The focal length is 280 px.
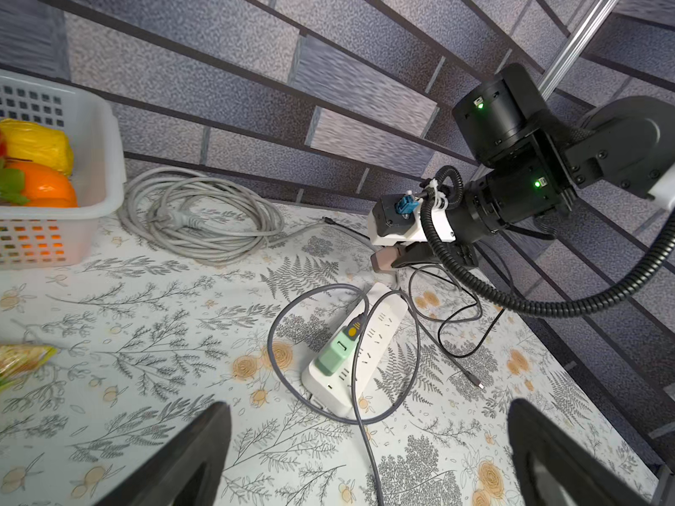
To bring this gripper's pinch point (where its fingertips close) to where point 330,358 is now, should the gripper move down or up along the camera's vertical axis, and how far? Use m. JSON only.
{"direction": "down", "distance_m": 0.064}

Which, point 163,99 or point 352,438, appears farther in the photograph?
point 163,99

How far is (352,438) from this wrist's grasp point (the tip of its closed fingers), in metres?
0.290

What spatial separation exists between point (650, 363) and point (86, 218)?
952mm

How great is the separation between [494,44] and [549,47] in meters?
0.180

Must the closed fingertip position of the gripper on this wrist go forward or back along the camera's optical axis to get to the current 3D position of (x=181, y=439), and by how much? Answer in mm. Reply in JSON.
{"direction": "back", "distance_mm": 17}

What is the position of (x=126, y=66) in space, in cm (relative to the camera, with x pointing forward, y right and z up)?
(43.8, -29.8, 25.0)

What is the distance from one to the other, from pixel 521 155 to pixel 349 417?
33.5 cm

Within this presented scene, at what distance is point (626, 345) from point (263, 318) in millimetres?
757

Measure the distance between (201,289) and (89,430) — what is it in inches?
6.73

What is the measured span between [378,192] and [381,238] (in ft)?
1.744

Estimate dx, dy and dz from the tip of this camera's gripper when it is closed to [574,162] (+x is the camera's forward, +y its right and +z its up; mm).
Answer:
(123, 188, 121)

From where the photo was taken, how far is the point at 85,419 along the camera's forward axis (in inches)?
10.75

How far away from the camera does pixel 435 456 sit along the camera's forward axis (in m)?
0.359

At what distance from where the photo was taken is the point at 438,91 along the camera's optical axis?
25.10 inches

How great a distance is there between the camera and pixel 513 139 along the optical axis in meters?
0.243

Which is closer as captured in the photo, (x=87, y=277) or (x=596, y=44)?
(x=87, y=277)

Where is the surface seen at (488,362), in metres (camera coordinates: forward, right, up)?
(0.525, 0.294, -0.198)

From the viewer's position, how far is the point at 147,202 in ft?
1.560

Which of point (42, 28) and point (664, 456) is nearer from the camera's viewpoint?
point (42, 28)

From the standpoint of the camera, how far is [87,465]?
25.3 centimetres

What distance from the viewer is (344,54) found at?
523 millimetres

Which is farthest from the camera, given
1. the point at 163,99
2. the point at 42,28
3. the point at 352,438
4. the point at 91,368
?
the point at 163,99

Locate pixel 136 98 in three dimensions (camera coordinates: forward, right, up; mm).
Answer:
(465, -302, 221)

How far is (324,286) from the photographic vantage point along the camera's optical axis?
1.571 ft

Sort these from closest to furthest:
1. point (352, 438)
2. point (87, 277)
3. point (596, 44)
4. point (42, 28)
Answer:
point (352, 438), point (87, 277), point (42, 28), point (596, 44)

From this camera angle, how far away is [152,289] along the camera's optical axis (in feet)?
1.248
